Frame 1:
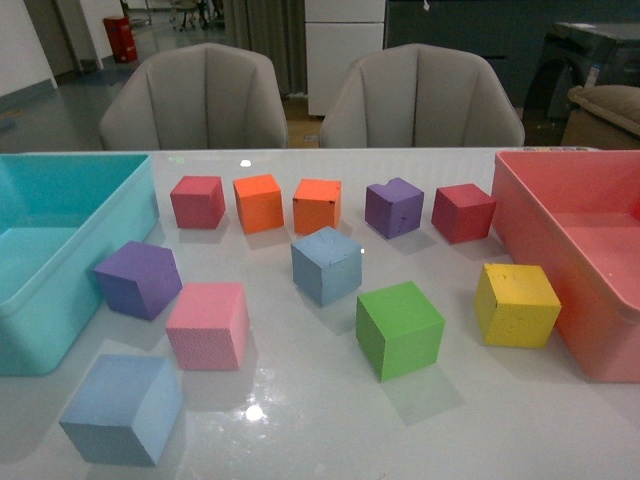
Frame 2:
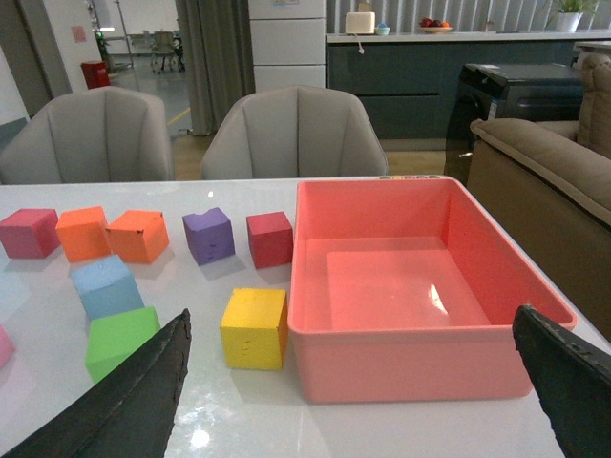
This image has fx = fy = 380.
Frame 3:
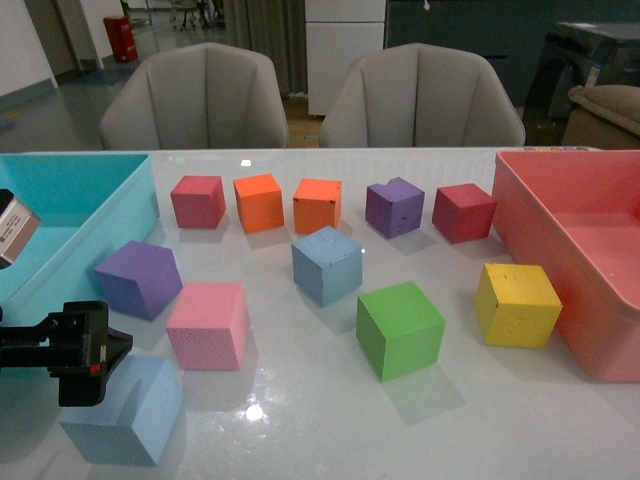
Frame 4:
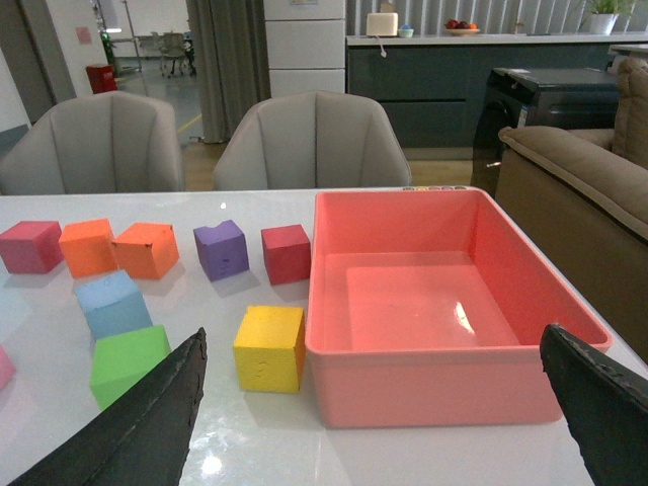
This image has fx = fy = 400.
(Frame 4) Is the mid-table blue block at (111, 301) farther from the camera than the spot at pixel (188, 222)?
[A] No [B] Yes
[A]
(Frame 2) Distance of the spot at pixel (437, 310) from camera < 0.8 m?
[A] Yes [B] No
[A]
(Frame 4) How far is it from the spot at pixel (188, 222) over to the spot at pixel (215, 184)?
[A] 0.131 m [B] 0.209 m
[B]
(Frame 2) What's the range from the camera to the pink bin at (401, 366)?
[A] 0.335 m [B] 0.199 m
[A]
